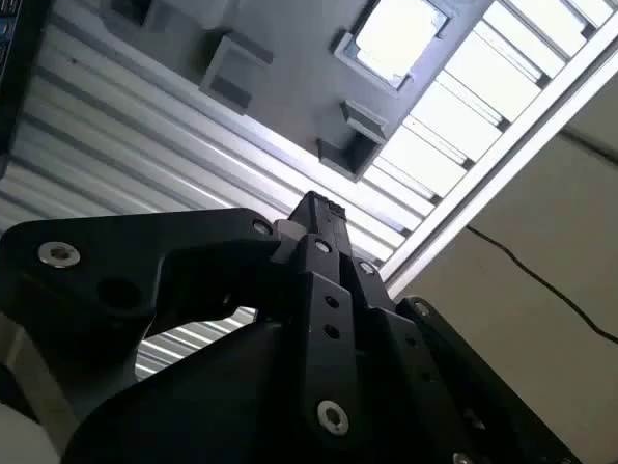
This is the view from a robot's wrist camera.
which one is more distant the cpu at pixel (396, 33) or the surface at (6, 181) The surface at (6, 181) is the farther one.
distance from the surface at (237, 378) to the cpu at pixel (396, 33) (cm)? I get 26.1 centimeters.
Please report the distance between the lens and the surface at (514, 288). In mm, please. Depth: 1368 millimeters.
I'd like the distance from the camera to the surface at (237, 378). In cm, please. 7.1 centimeters from the camera.
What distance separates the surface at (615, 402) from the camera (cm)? Its depth is about 174.0 centimeters.
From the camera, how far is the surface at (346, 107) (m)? About 0.297 meters from the camera.
